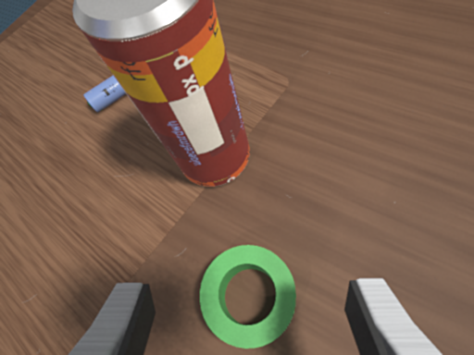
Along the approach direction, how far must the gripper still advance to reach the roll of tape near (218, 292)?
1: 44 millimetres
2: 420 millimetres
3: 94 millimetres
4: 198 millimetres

1

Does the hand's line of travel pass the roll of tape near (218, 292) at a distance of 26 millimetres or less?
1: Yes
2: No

2

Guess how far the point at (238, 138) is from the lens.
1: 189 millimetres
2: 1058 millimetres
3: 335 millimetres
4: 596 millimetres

1

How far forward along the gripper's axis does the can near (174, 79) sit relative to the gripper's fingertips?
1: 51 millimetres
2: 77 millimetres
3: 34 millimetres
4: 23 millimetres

1

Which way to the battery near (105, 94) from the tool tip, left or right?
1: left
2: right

1

